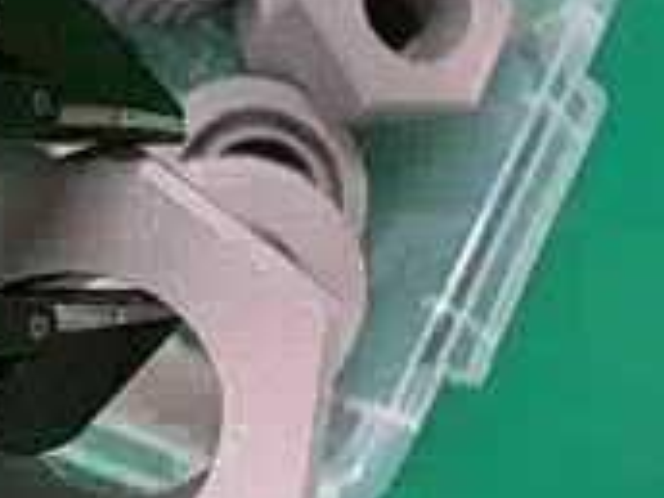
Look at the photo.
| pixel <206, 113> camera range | 14.2 in |
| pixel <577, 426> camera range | 19.2 in |
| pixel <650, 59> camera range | 20.2 in |
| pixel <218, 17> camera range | 16.3 in |
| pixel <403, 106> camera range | 13.3 in |
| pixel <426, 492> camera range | 17.8 in |
